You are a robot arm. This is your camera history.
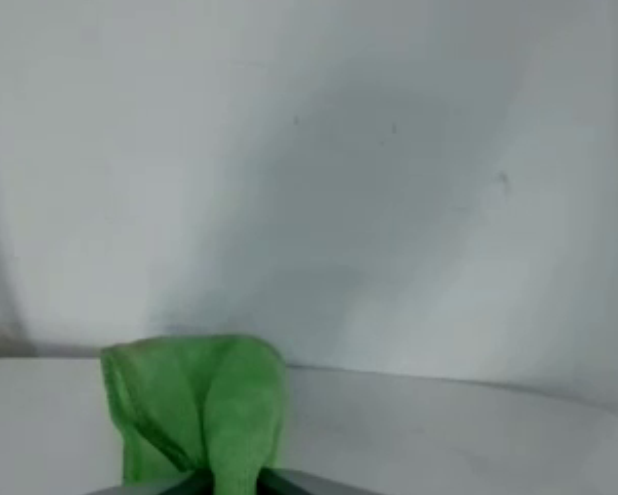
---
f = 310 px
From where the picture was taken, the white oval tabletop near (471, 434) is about fifteen centimetres away.
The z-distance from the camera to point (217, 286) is fourteen centimetres.
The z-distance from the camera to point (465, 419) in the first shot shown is sixteen centimetres.
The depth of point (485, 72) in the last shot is thirteen centimetres.
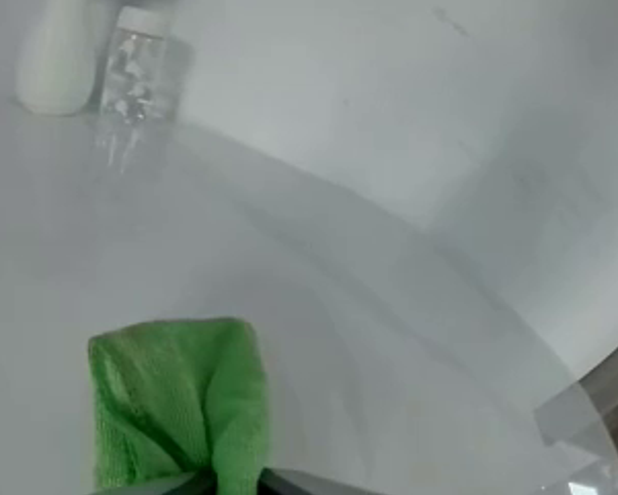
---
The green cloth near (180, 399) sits nine centimetres from the camera.
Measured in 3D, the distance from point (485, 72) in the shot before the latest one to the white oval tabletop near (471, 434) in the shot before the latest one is eighteen centimetres.
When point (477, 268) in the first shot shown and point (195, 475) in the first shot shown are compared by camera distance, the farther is point (477, 268) in the first shot shown.
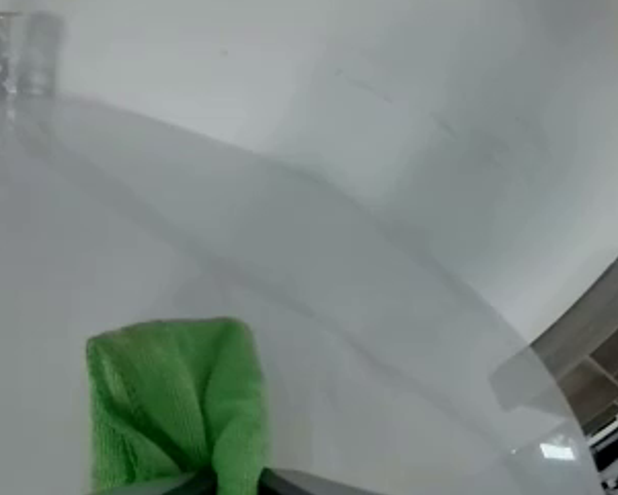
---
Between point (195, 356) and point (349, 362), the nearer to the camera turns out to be point (195, 356).
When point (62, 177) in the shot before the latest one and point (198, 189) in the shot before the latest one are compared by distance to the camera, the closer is point (62, 177) in the shot before the latest one.
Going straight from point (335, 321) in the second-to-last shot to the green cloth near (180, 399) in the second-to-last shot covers fourteen centimetres.
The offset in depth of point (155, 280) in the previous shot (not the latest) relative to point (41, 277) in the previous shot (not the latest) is four centimetres.
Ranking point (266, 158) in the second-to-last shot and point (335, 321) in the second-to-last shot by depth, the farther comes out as point (266, 158) in the second-to-last shot.
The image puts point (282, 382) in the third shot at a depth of fifteen centimetres.
